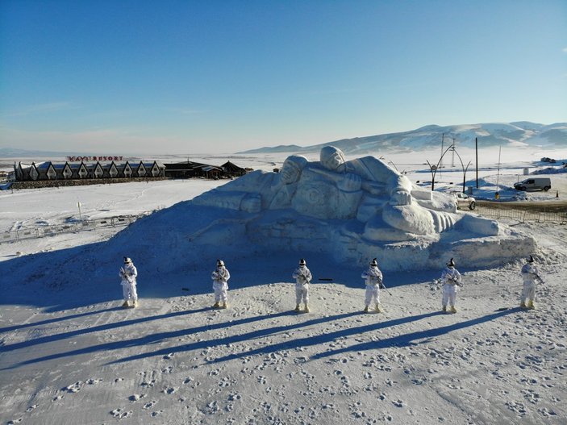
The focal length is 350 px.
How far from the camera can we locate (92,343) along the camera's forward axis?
627 centimetres

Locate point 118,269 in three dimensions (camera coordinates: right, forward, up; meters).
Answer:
(-4.68, 9.90, -1.62)

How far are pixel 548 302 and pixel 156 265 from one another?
969 cm

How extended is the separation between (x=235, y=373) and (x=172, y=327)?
2.06m

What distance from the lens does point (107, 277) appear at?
377 inches

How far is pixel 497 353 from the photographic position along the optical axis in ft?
18.8

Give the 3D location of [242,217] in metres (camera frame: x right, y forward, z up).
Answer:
(-1.33, 11.34, -0.16)

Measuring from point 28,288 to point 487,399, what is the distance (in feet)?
34.2

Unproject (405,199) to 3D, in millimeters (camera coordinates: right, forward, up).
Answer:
(3473, 9977, 368)

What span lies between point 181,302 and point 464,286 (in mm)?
6920

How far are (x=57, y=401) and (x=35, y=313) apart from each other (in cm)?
365

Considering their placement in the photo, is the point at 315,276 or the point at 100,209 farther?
the point at 100,209

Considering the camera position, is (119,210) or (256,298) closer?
(256,298)

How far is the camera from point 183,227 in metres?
10.9

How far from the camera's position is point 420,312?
7355mm

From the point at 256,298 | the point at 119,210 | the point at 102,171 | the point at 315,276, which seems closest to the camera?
the point at 256,298

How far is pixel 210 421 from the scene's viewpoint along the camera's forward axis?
438 centimetres

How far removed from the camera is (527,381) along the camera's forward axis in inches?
198

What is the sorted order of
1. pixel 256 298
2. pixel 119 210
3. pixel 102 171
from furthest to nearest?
pixel 102 171 > pixel 119 210 > pixel 256 298

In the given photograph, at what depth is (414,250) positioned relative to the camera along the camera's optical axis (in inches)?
377

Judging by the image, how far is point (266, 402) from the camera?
4668 mm

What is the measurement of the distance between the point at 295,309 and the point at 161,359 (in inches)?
113

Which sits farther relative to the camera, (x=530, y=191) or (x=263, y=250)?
(x=530, y=191)
